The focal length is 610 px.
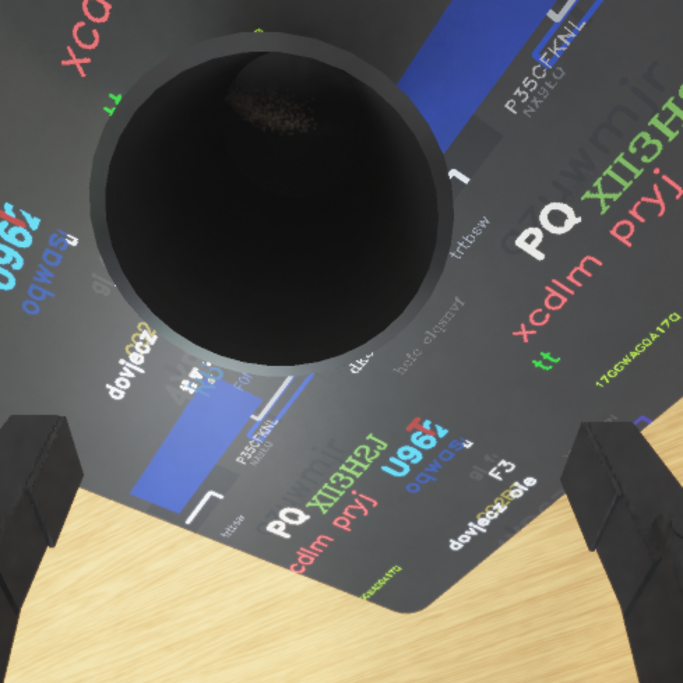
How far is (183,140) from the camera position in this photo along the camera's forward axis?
15.5 centimetres

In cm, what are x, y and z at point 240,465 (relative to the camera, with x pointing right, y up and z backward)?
(-4.5, -5.5, -27.1)

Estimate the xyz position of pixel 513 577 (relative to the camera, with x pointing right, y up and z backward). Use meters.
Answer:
(0.089, -0.122, -0.319)

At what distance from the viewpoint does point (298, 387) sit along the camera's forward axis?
0.248m

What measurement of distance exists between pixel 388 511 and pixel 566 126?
182 mm

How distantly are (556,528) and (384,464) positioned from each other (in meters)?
0.096

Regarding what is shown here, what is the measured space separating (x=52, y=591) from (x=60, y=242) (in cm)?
20.7

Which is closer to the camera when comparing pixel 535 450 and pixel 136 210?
pixel 136 210

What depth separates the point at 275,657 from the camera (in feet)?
1.173

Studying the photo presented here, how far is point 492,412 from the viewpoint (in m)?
0.256

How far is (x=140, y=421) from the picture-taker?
256 millimetres

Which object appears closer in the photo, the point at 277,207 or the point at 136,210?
the point at 136,210

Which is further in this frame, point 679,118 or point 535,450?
point 535,450

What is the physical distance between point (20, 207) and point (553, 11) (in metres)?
0.177

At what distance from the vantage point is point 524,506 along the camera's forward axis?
0.288m

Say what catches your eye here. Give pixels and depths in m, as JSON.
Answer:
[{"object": "cup", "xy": [271, 204], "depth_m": 0.193}]

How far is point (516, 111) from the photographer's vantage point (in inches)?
7.49

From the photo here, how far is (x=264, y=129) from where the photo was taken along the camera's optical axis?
0.617 feet
